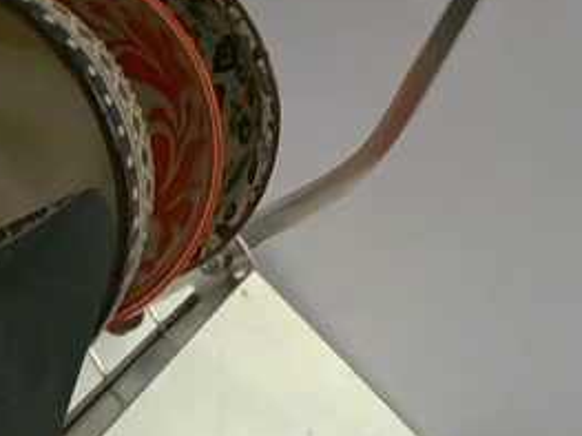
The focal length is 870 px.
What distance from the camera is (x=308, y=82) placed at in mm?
433

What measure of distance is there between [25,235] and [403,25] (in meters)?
0.311

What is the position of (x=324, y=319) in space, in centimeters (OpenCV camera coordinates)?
(2.0, 5.9, 51.9)

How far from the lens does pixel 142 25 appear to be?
9.52 inches

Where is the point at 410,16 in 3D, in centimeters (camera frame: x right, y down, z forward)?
(5.7, -9.6, 40.5)

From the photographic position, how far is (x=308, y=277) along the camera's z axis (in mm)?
501

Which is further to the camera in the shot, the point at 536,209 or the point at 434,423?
the point at 434,423

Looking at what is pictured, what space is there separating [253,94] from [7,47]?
3.06 inches

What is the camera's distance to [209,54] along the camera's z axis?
10.26 inches

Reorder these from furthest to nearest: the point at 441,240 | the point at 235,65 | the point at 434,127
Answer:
the point at 441,240, the point at 434,127, the point at 235,65

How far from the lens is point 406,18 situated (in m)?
0.406

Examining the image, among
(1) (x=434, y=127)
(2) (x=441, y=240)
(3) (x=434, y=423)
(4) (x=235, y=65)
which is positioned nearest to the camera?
(4) (x=235, y=65)

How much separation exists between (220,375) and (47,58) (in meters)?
0.250

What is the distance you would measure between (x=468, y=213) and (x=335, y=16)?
13.2cm

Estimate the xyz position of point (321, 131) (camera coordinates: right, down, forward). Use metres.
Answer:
(0.016, -0.045, 0.444)

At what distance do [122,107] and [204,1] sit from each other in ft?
0.246

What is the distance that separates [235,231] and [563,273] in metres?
0.266

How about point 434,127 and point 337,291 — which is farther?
point 337,291

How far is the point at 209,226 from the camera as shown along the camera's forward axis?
0.276 m

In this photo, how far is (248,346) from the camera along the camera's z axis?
18.17 inches

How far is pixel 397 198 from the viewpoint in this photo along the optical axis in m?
0.464

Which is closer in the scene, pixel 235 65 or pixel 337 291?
pixel 235 65

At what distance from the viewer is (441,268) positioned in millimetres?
490
